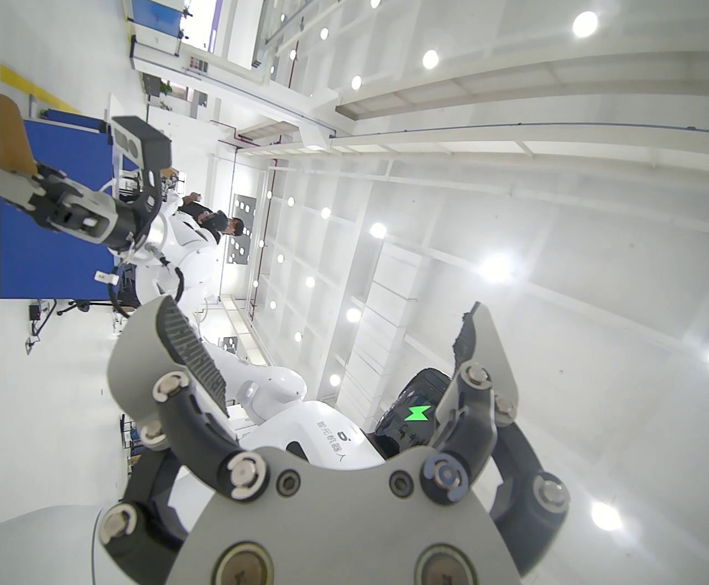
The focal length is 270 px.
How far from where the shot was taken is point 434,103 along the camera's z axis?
15.779 ft

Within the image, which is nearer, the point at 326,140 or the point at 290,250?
the point at 326,140

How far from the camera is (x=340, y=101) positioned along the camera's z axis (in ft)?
19.778

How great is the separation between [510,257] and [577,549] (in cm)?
404.1

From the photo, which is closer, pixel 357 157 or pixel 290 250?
pixel 357 157

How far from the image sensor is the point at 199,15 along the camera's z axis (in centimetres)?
457.7

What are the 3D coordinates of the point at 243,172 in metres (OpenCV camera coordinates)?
(-3.512, -3.779, 8.205)

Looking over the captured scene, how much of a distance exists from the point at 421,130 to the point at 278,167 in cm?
536.6

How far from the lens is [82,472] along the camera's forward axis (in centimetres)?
285.6

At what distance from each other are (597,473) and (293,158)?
955.2 centimetres

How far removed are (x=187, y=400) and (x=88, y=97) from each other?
196.80 inches

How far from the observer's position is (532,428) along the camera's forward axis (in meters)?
3.727

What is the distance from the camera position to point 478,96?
4.269 metres

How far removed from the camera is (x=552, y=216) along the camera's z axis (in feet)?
12.649

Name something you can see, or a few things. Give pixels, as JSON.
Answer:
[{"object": "carton", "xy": [10, 138]}]

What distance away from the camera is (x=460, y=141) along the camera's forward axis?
4222 mm

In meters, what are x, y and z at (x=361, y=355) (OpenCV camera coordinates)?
(0.159, 1.509, 6.316)

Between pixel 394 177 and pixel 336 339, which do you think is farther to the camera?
pixel 336 339
